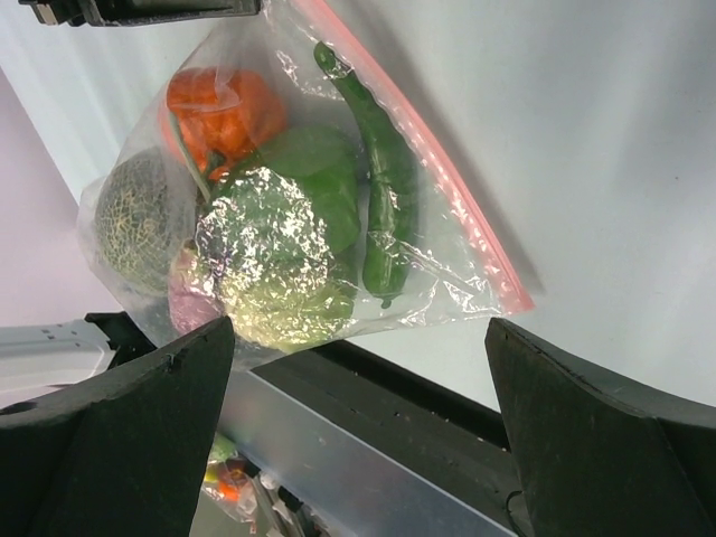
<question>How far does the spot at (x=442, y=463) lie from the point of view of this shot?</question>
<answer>Roughly 42.9 cm from the viewpoint.</answer>
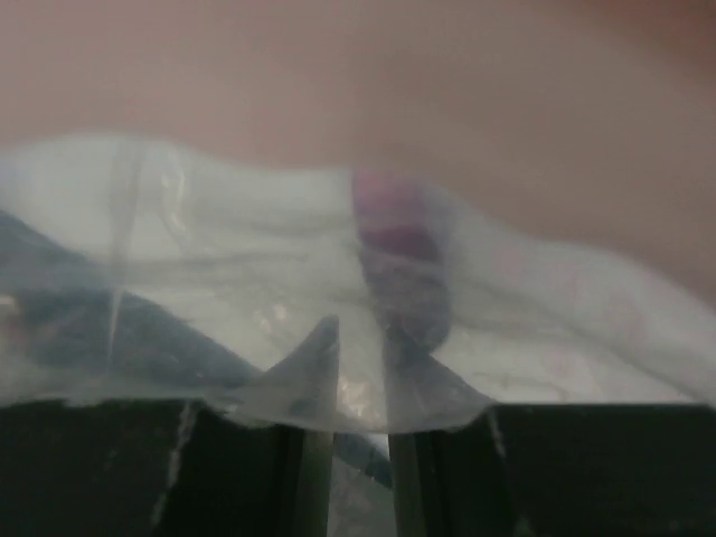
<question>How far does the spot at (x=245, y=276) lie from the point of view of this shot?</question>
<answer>Roughly 27.1 cm from the viewpoint.</answer>
